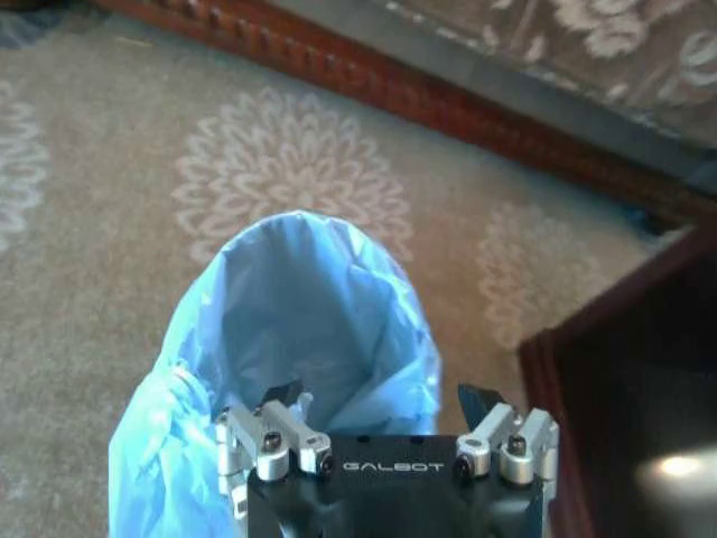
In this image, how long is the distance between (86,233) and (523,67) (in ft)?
2.33

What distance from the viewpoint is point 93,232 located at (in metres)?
0.53

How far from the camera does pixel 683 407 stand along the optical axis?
481mm

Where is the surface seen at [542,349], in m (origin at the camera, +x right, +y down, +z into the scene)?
(0.336, 0.109, 0.683)

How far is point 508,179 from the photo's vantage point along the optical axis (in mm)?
957

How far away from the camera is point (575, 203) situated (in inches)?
40.39

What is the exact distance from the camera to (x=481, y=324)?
0.73 meters

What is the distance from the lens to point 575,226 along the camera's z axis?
0.99m

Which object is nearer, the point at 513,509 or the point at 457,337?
the point at 513,509

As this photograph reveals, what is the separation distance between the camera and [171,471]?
0.709 ft

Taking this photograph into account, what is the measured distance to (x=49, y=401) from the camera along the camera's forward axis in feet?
1.43

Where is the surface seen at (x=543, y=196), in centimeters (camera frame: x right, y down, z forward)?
(48.7, -15.3, 98.6)

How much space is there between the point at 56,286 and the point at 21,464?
171mm

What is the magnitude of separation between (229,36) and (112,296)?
0.38 meters

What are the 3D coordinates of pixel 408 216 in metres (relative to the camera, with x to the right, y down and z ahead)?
(0.094, -0.088, 0.777)

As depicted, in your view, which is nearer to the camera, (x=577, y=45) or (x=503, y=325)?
(x=577, y=45)

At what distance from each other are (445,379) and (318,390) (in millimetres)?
321

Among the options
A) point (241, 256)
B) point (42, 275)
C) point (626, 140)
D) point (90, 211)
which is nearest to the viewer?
point (241, 256)

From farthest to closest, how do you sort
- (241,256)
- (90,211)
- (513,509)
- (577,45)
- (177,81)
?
(177,81) → (577,45) → (90,211) → (241,256) → (513,509)

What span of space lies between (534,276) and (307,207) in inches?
21.22

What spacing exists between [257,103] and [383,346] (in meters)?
0.54

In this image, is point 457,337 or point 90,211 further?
point 457,337

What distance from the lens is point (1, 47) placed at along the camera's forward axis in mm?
589
